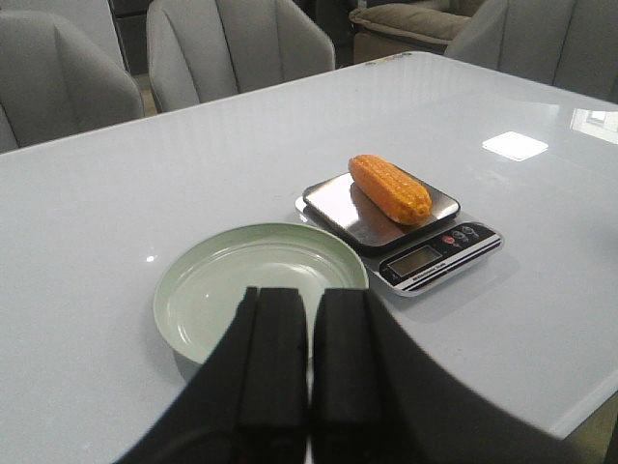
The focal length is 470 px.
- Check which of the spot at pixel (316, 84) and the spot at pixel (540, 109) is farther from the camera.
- the spot at pixel (316, 84)
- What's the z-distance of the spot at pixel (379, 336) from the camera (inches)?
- roughly 3.6 inches
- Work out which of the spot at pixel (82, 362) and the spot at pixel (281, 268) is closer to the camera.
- the spot at pixel (82, 362)
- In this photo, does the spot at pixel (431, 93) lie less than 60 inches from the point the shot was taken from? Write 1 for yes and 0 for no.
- 1
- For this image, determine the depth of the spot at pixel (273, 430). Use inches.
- roughly 2.8 inches
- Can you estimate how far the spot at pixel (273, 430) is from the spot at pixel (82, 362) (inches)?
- roughly 15.9 inches
